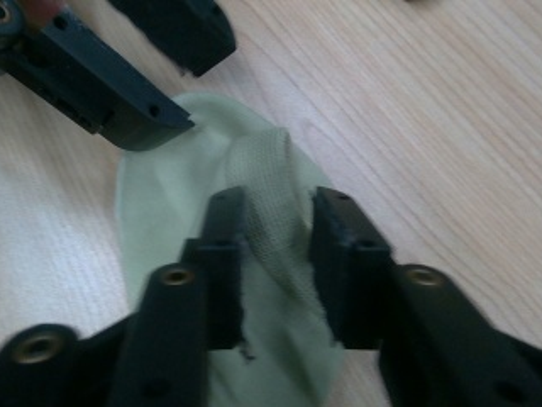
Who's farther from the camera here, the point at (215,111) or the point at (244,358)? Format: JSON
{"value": "point at (215,111)"}
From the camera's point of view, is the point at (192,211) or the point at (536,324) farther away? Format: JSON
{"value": "point at (536,324)"}
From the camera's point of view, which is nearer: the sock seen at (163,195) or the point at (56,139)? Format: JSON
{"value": "sock seen at (163,195)"}
